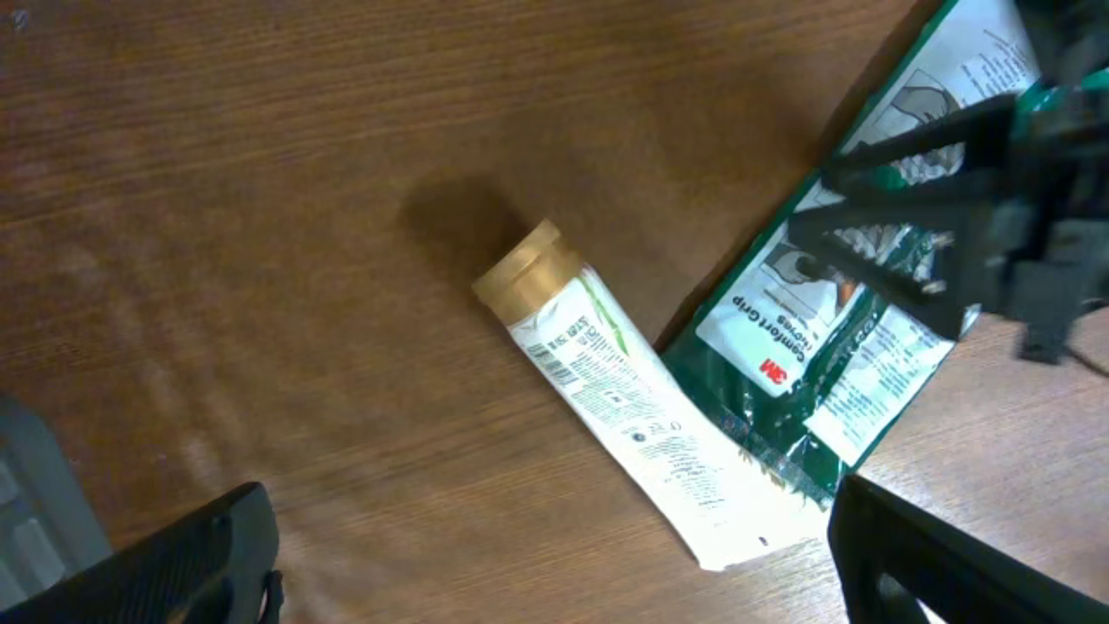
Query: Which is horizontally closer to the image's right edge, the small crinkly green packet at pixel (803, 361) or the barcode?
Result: The small crinkly green packet.
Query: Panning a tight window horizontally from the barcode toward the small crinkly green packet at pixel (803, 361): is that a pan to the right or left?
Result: Right.
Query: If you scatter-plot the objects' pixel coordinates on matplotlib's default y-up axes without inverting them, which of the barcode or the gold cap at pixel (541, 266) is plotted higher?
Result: The barcode.
